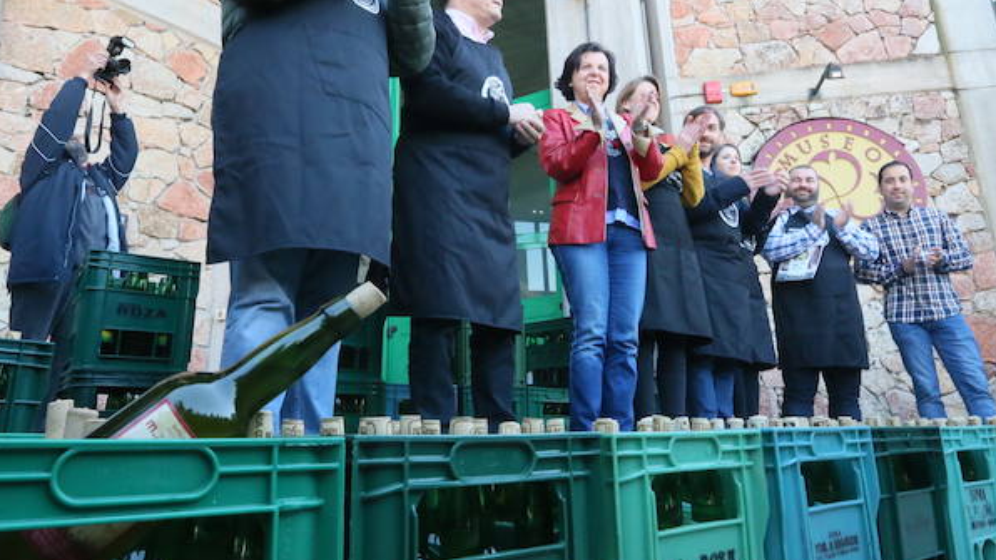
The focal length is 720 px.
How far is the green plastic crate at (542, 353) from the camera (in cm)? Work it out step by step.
Edge pixels: (546, 320), (546, 387)
Real size ~ 35.8 cm
Size in the image = 387 - 320 = 67 px
Depth = focal length * real size / size in the image = 720 * 35.8 / 67 = 384.7 cm
